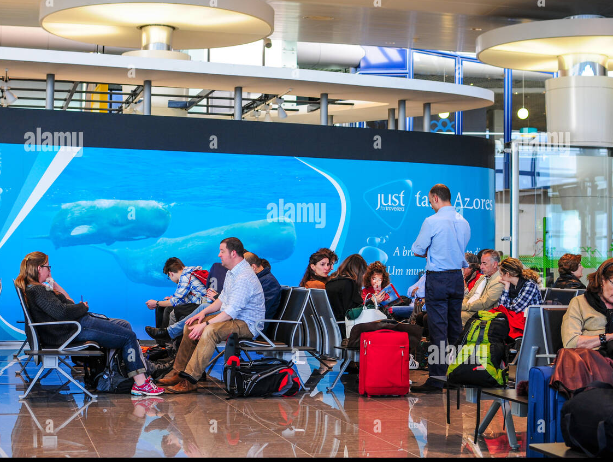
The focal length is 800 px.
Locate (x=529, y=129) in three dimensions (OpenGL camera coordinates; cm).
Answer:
(516, 236, -1855)

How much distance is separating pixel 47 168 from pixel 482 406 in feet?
19.2

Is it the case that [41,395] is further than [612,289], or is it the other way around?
[41,395]

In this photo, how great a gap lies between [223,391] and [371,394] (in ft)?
4.17

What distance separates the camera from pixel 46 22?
34.6 ft

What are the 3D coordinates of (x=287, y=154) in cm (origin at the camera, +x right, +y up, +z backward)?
(-24, 99, -1034)

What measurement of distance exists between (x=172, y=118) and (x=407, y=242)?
359cm

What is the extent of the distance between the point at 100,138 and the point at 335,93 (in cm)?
330

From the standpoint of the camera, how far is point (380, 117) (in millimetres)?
16703

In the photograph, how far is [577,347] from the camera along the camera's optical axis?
15.6 ft

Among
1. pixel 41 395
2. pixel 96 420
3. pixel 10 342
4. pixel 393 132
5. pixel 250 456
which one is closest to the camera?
pixel 250 456

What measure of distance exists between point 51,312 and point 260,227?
172 inches

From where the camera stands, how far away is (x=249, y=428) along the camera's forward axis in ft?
17.3

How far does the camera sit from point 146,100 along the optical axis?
33.0 ft

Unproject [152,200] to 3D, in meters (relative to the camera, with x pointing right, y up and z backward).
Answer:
(-1.90, 0.38, -9.84)

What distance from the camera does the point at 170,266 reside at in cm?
837

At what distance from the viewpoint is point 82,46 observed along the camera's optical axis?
635 inches

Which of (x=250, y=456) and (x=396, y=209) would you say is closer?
(x=250, y=456)

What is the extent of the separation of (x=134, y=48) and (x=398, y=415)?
36.4 ft

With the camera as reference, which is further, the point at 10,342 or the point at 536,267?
the point at 536,267

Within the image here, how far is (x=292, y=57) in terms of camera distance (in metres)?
16.4

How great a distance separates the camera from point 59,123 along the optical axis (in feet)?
30.8

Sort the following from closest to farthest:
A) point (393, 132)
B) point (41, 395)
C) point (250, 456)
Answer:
point (250, 456), point (41, 395), point (393, 132)
